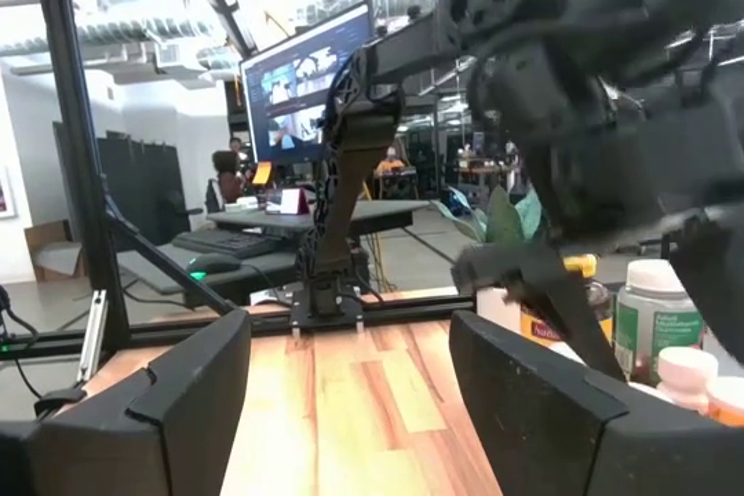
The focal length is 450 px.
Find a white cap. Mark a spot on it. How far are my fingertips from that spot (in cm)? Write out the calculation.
Where the fingertips would meet: at (358, 327), depth ≈ 10.9 cm
White cap: at (685, 364), depth ≈ 32.7 cm
Forward = object depth - fingertip depth = 32.7 - 10.9 = 21.8 cm
Right of the fingertips ≈ 26.3 cm
Down from the fingertips ≈ 6.5 cm
Straight-line distance = √(forward² + right² + down²) = √(21.8² + 26.3² + 6.5²) = 34.8 cm
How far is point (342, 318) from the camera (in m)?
0.766
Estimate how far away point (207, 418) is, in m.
0.075
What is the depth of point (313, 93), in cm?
123.4
